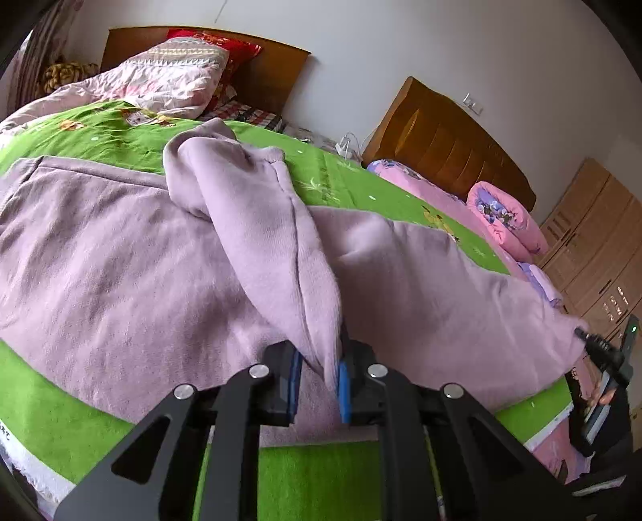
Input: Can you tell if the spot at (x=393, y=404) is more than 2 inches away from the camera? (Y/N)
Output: Y.
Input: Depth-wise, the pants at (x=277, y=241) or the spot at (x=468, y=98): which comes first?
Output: pants at (x=277, y=241)
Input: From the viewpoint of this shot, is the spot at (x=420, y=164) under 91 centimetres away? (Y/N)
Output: N.
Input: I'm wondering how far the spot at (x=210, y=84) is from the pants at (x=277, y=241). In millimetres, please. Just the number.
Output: 1056
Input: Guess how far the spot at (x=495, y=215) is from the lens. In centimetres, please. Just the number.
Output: 131.1
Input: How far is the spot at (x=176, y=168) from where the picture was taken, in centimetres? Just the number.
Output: 17.5
